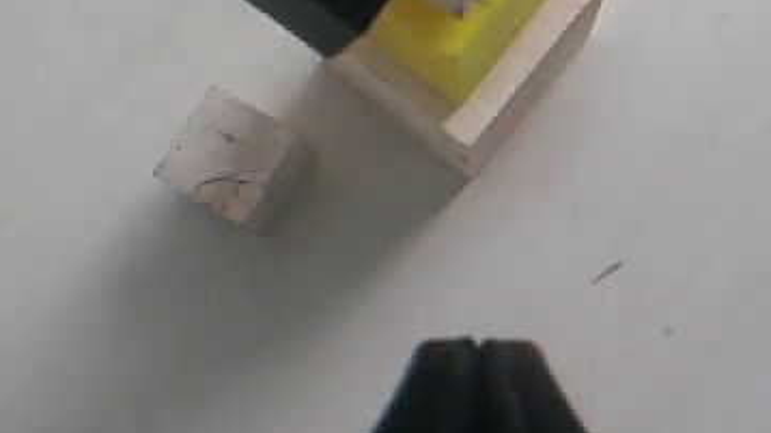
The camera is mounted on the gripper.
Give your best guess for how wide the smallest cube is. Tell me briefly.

Roughly 1.9 inches.

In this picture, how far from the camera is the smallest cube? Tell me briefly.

Close to 15.2 inches.

